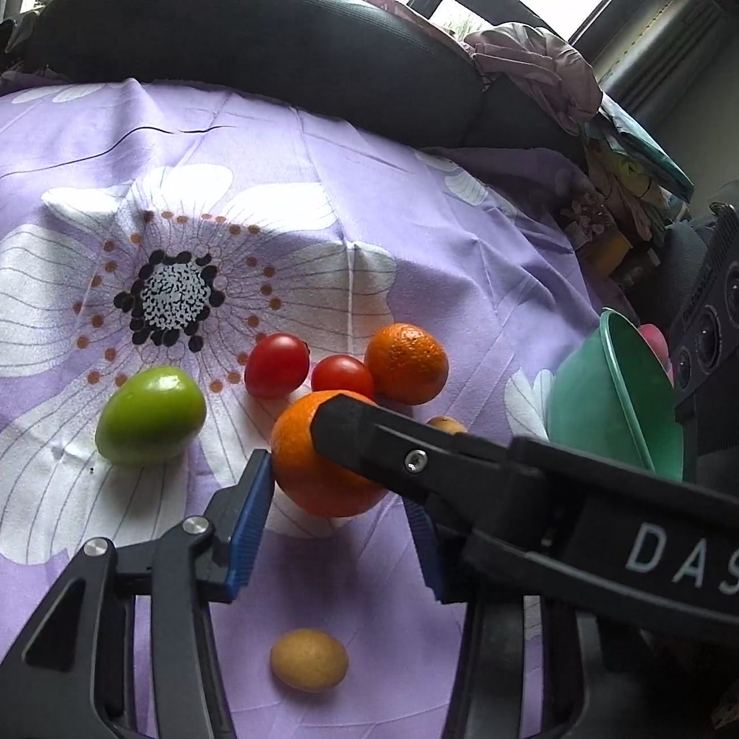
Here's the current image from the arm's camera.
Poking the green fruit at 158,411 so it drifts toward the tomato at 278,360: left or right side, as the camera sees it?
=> left
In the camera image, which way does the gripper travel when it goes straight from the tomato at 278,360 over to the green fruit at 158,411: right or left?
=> left
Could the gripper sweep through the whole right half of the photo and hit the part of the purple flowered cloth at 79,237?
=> no
